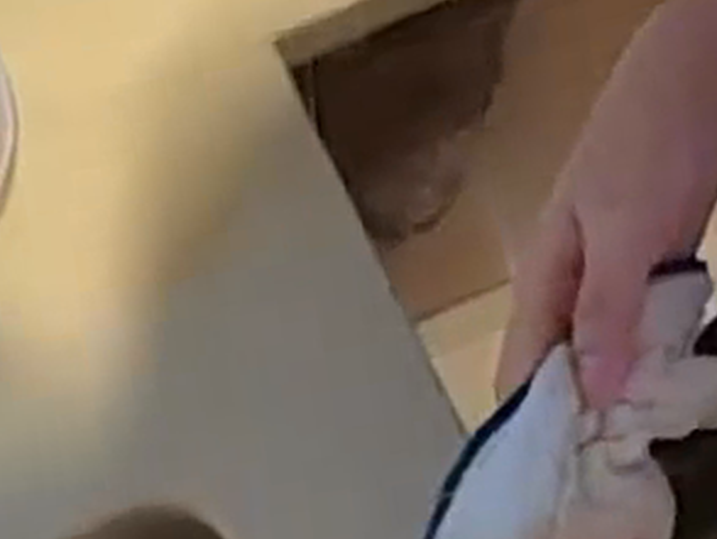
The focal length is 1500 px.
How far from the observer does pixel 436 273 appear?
1.490 metres

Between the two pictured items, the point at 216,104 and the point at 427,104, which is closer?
the point at 216,104

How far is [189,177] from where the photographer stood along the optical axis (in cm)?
68.2

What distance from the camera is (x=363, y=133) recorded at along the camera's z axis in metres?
1.464

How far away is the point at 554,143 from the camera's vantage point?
1.516m

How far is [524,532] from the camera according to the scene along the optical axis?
0.430 meters

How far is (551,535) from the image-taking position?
1.420 ft

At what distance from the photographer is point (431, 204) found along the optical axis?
4.934ft

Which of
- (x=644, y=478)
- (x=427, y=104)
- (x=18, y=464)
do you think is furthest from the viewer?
(x=427, y=104)

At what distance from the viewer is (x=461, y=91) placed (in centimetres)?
148.2

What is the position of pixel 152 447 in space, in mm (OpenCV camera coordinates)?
(-88, 76, 639)

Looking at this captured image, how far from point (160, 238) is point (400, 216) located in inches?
33.00

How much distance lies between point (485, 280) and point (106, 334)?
0.863 metres

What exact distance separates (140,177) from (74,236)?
0.131 feet

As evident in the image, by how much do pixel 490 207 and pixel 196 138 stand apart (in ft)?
2.769

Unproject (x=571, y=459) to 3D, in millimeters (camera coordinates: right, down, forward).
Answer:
(61, 54, 429)

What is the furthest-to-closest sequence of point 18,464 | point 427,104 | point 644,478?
point 427,104, point 18,464, point 644,478

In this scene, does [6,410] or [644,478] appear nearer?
[644,478]

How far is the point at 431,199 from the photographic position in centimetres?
150.5

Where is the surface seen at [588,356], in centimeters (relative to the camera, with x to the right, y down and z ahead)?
(6.7, 2.5, 43.6)

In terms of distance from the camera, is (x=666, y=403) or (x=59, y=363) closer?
(x=666, y=403)

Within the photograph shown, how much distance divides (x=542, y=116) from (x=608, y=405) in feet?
3.634
